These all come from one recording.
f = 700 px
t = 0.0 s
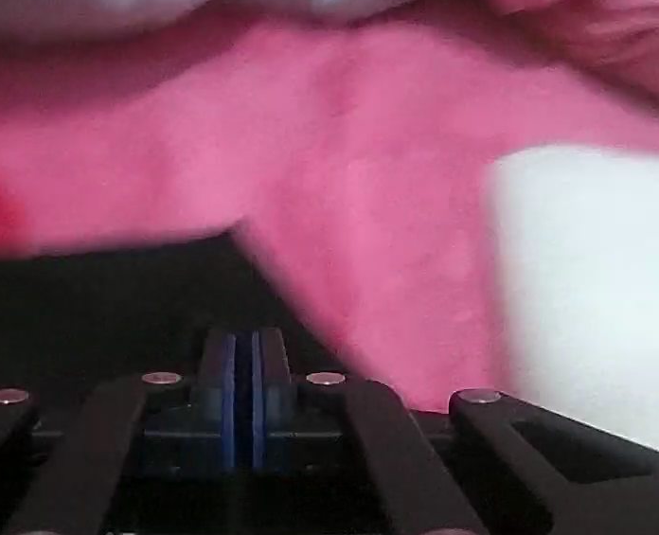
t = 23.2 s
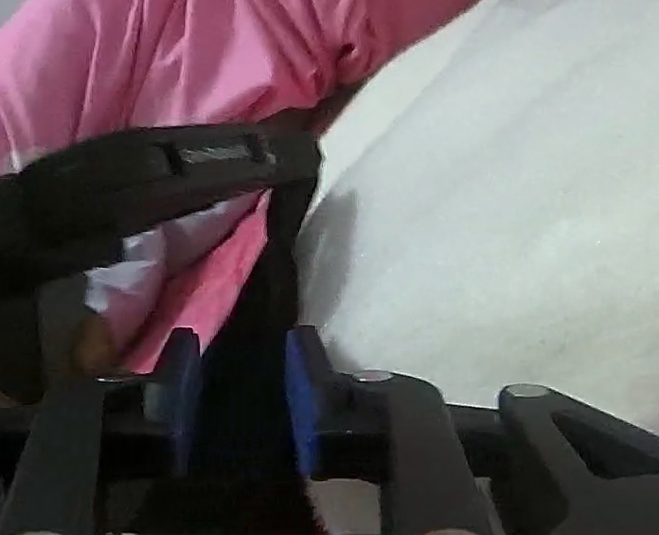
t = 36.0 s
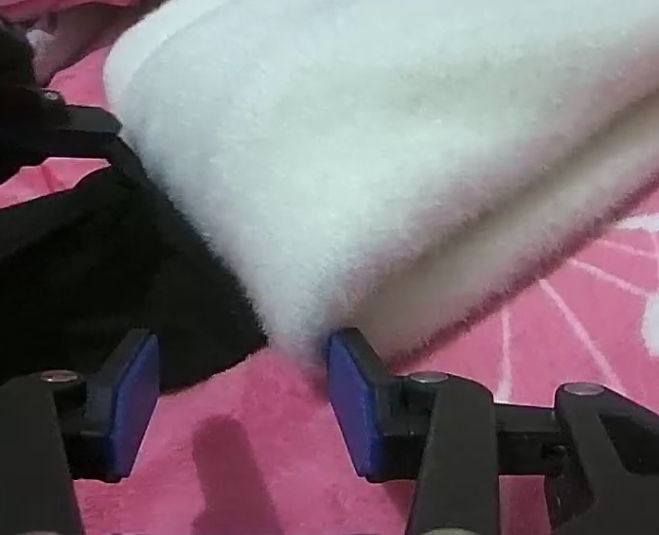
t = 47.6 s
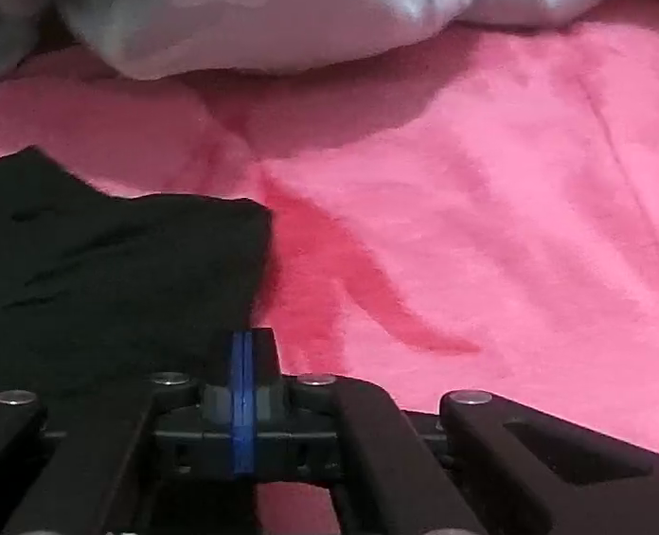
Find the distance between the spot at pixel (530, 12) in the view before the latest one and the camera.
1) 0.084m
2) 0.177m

2

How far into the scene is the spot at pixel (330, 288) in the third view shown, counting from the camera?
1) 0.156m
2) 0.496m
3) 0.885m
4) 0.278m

1

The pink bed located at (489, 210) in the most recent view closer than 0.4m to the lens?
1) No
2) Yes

2

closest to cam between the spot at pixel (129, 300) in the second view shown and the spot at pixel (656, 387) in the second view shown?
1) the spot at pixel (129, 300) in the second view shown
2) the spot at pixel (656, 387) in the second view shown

2

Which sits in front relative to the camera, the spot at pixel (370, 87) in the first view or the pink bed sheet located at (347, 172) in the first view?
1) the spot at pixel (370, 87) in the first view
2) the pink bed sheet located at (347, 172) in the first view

2

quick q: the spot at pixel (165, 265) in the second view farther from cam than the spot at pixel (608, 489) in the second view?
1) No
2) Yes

2

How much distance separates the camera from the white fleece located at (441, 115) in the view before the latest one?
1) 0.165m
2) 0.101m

1

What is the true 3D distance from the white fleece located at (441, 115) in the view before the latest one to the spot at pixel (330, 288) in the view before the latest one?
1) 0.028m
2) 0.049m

2

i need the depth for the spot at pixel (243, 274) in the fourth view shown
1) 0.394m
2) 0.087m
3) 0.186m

3

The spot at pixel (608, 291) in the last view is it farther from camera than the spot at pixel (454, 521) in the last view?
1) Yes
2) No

1

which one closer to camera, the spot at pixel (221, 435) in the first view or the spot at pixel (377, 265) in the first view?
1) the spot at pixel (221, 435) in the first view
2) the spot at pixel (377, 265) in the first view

1

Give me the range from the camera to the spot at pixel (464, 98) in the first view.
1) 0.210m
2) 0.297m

2

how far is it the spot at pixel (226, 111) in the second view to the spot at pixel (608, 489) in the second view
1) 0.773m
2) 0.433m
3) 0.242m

2

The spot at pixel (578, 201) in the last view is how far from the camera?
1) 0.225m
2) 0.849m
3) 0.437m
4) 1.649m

1

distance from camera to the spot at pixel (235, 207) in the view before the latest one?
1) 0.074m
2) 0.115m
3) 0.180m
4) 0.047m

3

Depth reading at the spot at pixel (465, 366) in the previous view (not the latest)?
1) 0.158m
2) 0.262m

1

